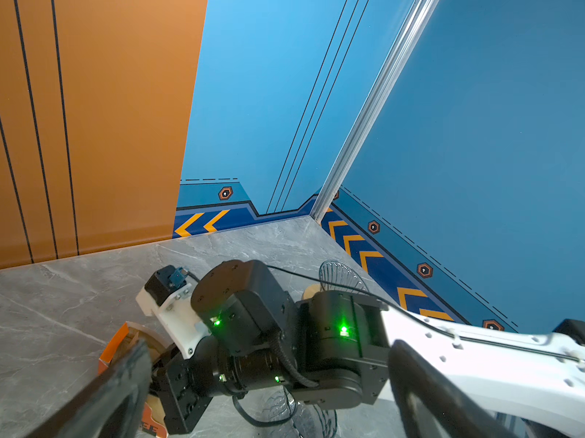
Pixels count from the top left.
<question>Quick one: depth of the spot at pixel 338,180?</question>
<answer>approximately 95.6 cm</answer>
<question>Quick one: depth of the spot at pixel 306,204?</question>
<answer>approximately 99.4 cm</answer>
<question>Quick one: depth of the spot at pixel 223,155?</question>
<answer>approximately 60.5 cm</answer>
